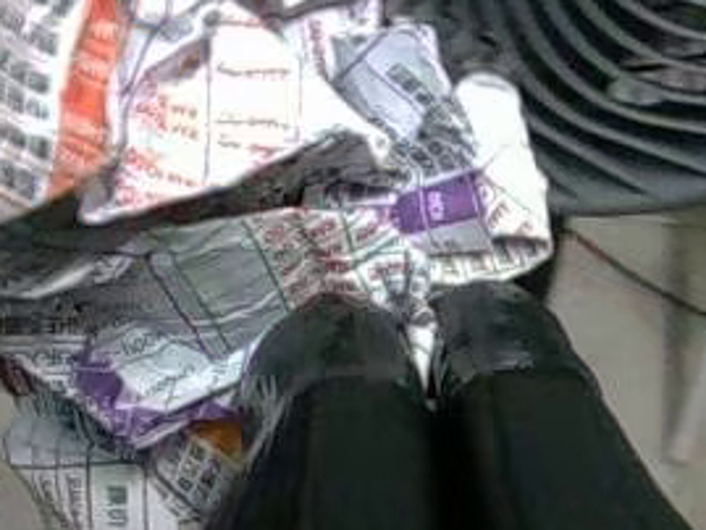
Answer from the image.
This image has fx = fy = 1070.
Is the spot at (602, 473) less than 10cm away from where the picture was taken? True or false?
true

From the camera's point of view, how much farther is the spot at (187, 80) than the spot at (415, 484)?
around 3.4cm

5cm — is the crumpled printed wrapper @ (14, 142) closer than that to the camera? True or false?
false

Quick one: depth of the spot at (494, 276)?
around 11.2cm

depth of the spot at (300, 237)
around 10.4cm

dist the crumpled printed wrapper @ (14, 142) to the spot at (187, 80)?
around 2.2cm

